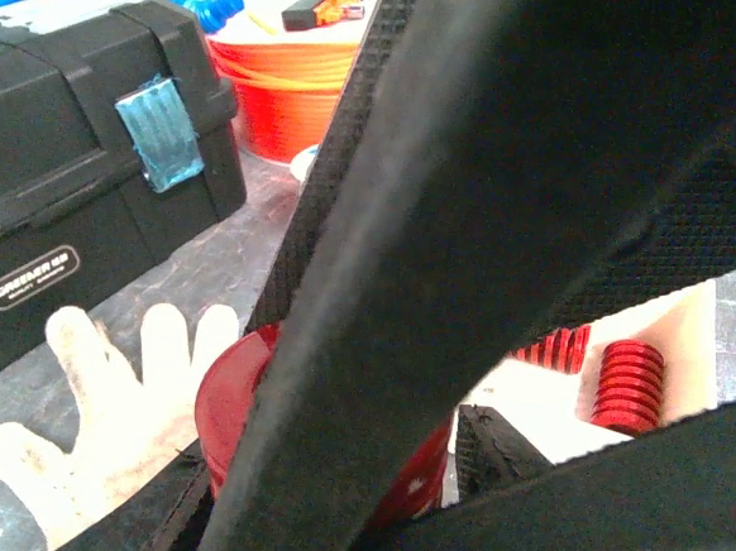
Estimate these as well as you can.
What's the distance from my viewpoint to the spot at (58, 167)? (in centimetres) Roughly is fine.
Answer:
The depth is 33 cm.
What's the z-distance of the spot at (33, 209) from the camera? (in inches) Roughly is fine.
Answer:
The depth is 13 in.
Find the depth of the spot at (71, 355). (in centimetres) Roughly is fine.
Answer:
Approximately 31 cm.
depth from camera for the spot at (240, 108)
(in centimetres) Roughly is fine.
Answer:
50 cm or so.
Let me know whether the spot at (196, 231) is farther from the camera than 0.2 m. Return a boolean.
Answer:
true
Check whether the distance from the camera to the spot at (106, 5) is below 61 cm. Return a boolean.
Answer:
true
